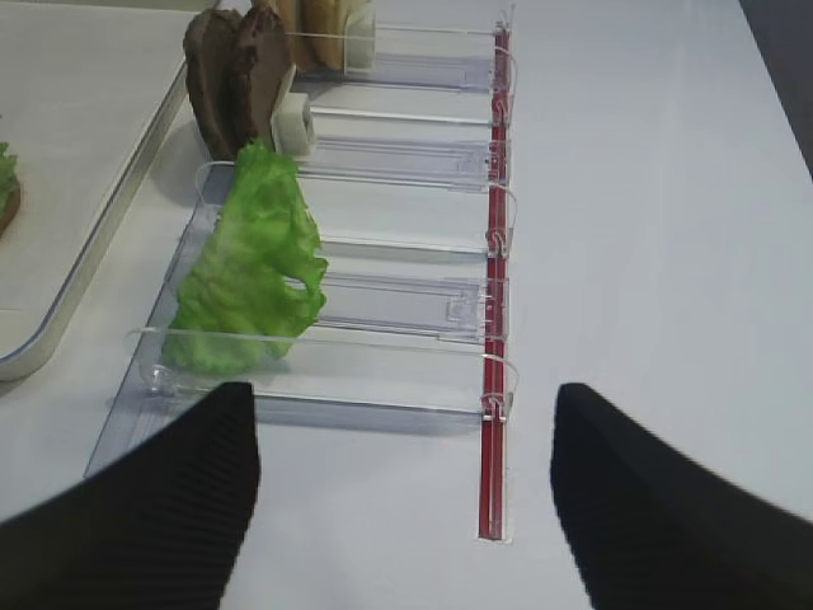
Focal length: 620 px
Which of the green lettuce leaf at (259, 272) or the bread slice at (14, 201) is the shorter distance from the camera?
In this photo, of the green lettuce leaf at (259, 272) and the bread slice at (14, 201), the one closer to the camera is the green lettuce leaf.

